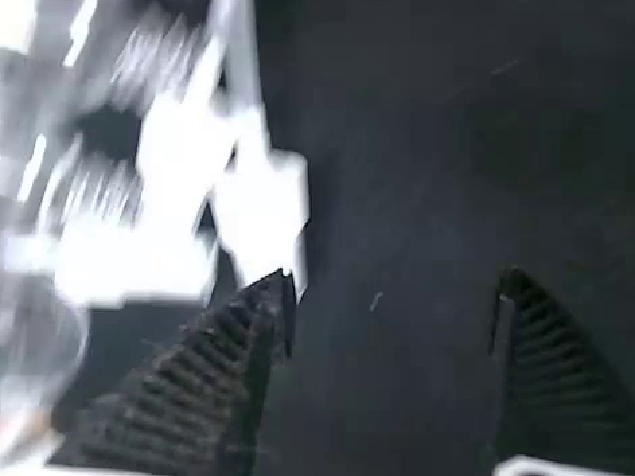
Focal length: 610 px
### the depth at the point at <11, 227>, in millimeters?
Roughly 185 mm from the viewpoint.

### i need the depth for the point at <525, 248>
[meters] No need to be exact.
Its depth is about 0.19 m.

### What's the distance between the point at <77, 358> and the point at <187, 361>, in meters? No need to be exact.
Somewhere around 0.12 m.

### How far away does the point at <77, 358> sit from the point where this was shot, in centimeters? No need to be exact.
Approximately 21 cm.

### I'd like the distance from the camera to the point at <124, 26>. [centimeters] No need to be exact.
I'd estimate 16 cm.

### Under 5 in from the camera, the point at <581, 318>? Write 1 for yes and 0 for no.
0

